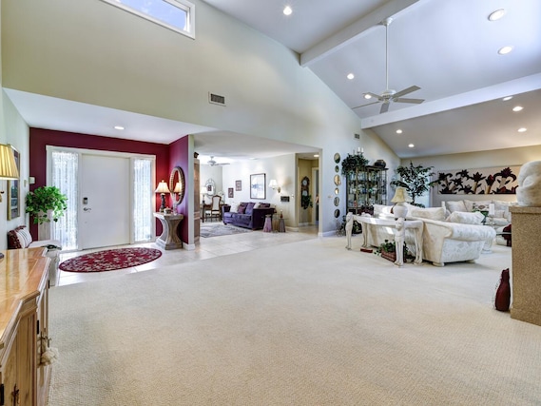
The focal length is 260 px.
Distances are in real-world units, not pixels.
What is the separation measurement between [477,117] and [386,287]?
258 inches

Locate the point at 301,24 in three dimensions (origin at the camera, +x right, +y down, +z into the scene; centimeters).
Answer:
(67, -384, 557)

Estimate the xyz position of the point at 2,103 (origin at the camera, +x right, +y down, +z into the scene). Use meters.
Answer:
(-3.29, -1.22, 3.14)

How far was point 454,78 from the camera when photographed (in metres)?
6.17

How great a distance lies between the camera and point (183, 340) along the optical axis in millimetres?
2169

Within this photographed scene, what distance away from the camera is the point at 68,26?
11.6ft

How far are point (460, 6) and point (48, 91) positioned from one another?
22.1ft

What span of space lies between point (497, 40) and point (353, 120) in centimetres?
390

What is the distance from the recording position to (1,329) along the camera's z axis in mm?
752

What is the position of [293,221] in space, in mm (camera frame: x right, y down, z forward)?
(747, 595, 8547)

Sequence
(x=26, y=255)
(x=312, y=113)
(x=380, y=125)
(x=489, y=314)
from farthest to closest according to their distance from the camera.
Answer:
1. (x=380, y=125)
2. (x=312, y=113)
3. (x=489, y=314)
4. (x=26, y=255)

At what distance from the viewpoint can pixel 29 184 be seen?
487 cm

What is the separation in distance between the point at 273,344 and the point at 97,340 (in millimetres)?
1482

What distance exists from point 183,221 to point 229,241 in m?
1.30

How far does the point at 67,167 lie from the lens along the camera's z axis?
5.38 meters

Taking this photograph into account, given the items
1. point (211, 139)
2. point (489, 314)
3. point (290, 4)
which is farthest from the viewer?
point (211, 139)

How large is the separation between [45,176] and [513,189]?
12421 mm

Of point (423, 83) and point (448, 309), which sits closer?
point (448, 309)

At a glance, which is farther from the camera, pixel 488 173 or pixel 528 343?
pixel 488 173

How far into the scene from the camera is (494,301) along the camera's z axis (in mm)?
2785

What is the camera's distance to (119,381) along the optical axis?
5.58 feet

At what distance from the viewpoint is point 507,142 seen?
7.95 m

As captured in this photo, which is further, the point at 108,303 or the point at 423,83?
the point at 423,83
